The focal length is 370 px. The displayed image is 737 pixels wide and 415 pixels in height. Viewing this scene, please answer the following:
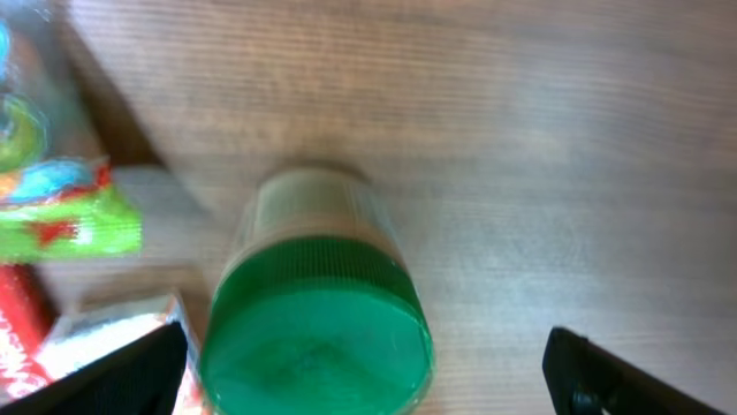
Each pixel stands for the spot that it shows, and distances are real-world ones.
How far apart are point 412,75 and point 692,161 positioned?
0.155m

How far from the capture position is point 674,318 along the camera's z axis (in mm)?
242

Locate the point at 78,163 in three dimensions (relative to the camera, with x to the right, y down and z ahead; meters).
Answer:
(-0.096, -0.014, 0.124)

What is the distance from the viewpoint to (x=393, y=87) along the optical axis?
15.1cm

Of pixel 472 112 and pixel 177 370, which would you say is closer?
pixel 177 370

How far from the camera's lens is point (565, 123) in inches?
6.66

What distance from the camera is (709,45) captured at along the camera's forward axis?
0.162 metres

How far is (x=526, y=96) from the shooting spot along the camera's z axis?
16.1 centimetres

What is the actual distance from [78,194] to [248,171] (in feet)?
0.193

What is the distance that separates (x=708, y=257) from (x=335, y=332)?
9.89 inches

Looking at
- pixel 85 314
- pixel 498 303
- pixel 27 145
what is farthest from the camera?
pixel 498 303

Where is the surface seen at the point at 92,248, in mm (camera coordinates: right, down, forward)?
(-98, 15, 133)

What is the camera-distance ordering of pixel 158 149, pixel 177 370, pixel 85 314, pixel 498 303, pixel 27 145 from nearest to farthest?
pixel 177 370
pixel 27 145
pixel 158 149
pixel 85 314
pixel 498 303

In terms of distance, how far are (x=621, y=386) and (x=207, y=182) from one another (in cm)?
15.2

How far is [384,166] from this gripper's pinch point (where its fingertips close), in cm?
8.9

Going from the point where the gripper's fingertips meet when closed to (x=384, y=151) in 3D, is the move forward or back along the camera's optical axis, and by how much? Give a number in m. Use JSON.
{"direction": "forward", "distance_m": 0.068}

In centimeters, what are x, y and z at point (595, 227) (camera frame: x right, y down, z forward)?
(12.3, 1.2, 19.8)

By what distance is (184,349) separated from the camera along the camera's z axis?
9.5cm

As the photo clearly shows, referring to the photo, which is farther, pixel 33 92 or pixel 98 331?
pixel 98 331

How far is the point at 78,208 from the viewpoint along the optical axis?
0.124 m

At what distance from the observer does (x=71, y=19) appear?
127 mm

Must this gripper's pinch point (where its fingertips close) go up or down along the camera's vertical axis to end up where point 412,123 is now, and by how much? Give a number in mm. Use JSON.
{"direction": "up", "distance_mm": 70}

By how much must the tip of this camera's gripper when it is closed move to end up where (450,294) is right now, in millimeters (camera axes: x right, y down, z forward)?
(47, 14, 110)

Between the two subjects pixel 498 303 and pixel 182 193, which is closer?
pixel 182 193

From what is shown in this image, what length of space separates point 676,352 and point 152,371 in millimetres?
325

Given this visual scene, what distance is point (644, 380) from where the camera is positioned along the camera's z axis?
65mm

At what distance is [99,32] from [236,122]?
0.176ft
